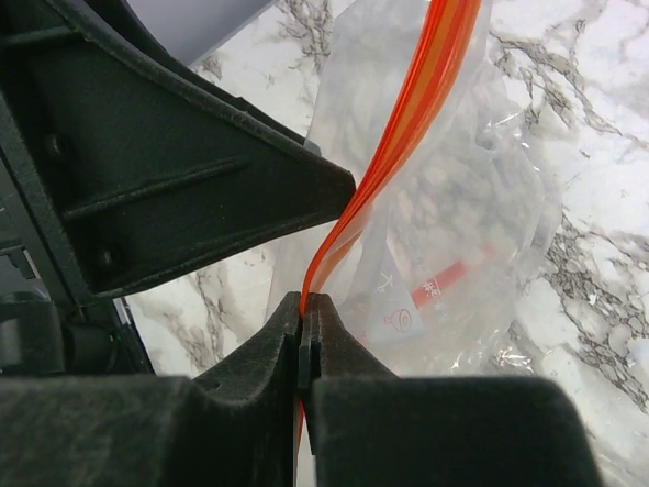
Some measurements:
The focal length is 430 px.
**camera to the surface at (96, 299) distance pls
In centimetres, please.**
Around 11.1 cm.

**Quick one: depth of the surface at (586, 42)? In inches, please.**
Around 15.6 in.

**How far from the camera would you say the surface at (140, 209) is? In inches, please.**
Around 4.6 in.

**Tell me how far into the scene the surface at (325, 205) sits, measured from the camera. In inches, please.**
Around 5.1 in.

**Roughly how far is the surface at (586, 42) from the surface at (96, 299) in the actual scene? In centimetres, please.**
Around 46.3 cm.

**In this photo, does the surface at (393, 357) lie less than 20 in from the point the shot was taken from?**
Yes.

